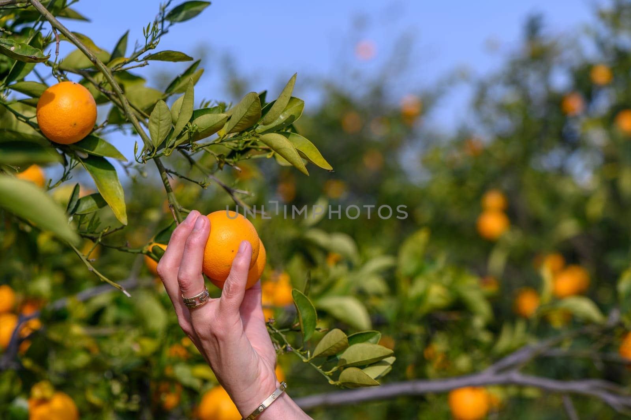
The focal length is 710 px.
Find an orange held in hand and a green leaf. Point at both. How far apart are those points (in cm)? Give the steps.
Orange held in hand: at (227, 244), depth ≈ 63.6 cm
Green leaf: at (107, 184), depth ≈ 66.0 cm
Gap across the image ≈ 12.7 cm
Depth gap = 66.0 - 63.6 = 2.4 cm
Distance = √(gap across the image² + depth gap²) = √(12.7² + 2.4²) = 12.9 cm
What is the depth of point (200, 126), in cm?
61.3
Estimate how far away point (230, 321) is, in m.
0.616
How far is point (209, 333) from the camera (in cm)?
62.8
